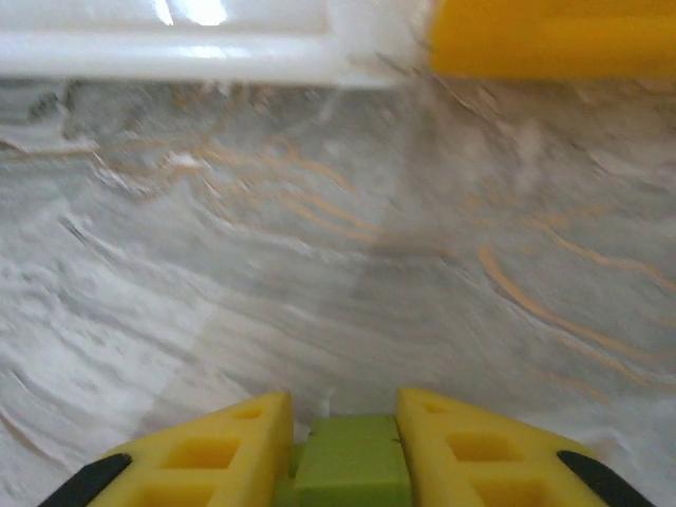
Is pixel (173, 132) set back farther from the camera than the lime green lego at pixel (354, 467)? Yes.
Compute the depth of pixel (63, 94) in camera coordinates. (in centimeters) 11.4cm.
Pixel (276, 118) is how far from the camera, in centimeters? 10.4cm.
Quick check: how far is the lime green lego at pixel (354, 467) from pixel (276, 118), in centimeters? 8.1cm.
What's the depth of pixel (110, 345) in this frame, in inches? 4.3in.
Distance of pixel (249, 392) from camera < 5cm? No.
